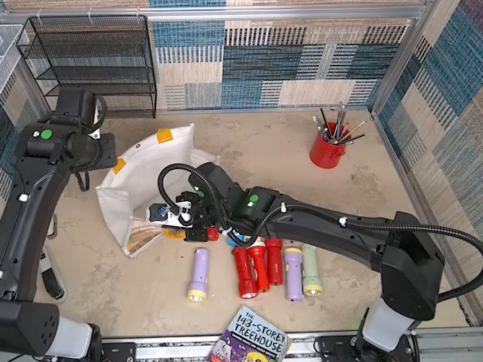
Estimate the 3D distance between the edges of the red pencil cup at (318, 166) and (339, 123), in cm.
14.7
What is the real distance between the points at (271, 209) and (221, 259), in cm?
37.8
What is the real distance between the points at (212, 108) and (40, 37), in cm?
60.3
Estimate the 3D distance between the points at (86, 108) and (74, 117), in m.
0.034
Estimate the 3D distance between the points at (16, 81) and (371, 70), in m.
1.160
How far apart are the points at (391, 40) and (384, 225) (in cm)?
79.6
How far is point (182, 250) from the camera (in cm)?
91.3
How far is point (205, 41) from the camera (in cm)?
105.9
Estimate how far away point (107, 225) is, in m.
0.914
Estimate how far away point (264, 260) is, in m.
0.869
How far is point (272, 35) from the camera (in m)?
1.050
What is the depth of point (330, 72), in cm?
116.1
